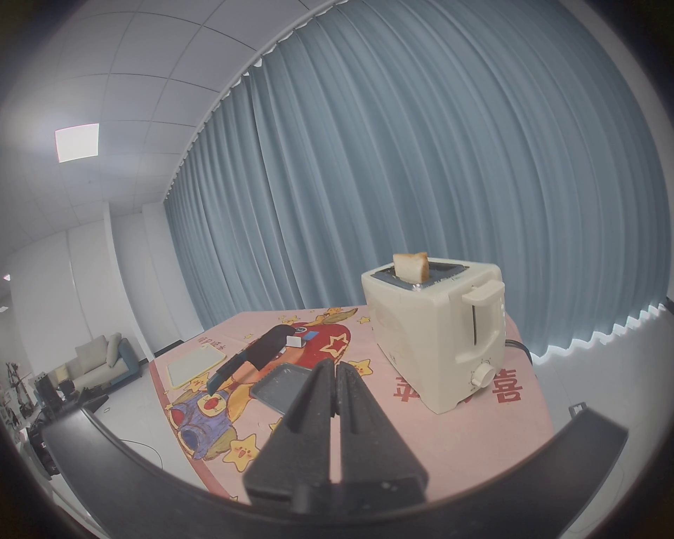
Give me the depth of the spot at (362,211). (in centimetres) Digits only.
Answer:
101.0
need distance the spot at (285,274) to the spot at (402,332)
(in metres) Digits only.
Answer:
1.322
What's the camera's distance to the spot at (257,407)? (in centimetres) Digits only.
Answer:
26.7
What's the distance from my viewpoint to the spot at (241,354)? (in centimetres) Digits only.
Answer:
36.0
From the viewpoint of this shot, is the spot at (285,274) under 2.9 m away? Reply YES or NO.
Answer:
YES
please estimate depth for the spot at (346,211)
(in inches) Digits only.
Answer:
41.9
